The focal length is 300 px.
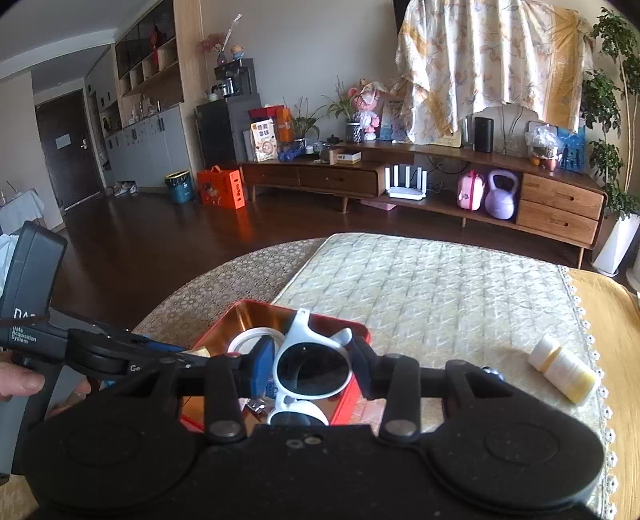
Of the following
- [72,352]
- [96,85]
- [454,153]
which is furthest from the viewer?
[96,85]

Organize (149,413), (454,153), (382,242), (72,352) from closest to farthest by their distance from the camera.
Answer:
(149,413), (72,352), (382,242), (454,153)

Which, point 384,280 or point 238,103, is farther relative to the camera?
point 238,103

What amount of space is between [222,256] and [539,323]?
1.62 m

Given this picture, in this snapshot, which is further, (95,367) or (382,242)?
(382,242)

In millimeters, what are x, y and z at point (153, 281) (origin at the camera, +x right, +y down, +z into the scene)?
(-939, 47, 1566)

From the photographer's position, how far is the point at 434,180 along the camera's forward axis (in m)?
1.76

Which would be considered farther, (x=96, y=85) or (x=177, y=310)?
(x=96, y=85)

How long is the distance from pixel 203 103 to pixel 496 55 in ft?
8.09

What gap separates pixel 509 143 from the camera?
1385 millimetres

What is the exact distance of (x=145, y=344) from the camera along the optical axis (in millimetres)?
232

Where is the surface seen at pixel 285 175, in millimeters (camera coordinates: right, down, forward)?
(-201, -694, 2033)

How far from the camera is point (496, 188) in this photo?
4.388ft

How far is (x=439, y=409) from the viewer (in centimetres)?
28.1

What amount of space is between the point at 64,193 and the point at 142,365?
5.32 m

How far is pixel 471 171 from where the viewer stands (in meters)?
1.42

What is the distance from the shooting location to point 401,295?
457 mm

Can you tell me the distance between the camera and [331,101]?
1.87 meters

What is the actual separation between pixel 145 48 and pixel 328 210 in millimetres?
2869

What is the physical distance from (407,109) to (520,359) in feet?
5.43

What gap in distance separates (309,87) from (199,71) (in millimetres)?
1249

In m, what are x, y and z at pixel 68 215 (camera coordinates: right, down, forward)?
(-3.859, -0.899, 3.440)

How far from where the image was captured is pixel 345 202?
1931 mm
